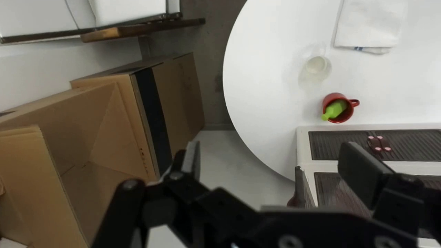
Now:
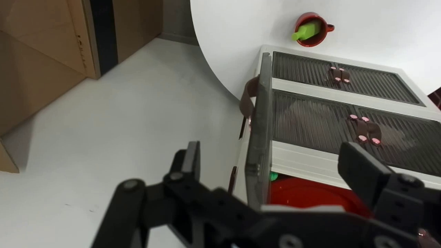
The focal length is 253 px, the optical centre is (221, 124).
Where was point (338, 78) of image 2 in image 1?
[378, 148]
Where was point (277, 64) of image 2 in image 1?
[314, 143]
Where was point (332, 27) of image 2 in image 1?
[357, 101]
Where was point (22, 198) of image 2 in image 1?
out of view
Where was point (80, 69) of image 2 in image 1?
[144, 175]
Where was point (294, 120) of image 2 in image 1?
[344, 202]
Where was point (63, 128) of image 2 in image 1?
hidden
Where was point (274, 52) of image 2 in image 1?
[309, 132]
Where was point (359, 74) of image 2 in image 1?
[400, 138]
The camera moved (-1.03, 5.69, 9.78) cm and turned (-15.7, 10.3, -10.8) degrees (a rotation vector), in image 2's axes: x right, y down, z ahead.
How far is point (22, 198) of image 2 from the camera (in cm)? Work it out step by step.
Same point in image 1: out of view, so can't triangulate
Depth by eye ~ 65.6 cm
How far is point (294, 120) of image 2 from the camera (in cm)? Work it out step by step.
Same point in image 1: (344, 202)
Lens distortion: small
With the camera's turn undone = (344, 202) rotated by (15.7, -10.3, 10.8) degrees = (279, 143)
Parallax in y = 143 - 120 = 23 px
Pixels from centre = 143 - 124 = 19 px
Depth = (focal length * move down - pixels from centre * move ahead) / parallax = (253 * 5.69 - 19 * 9.78) / 23 = (1439.57 - 185.82) / 23 = 1253.75 / 23 = 54.5 cm
